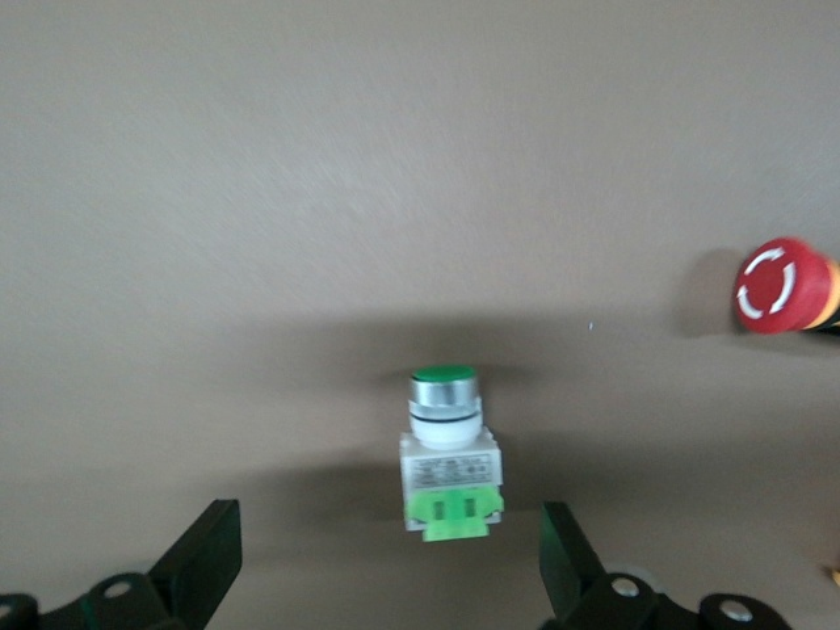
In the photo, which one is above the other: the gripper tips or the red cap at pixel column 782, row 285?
The red cap at pixel column 782, row 285 appears above the gripper tips in the photo.

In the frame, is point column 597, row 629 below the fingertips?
Yes.

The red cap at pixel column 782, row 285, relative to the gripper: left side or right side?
From what I can see, right.

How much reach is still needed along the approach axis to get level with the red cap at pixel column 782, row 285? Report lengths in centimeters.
Estimated 3.7 cm.

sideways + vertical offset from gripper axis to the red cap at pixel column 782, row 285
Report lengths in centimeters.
Move 14.9 cm to the right and 7.3 cm up.

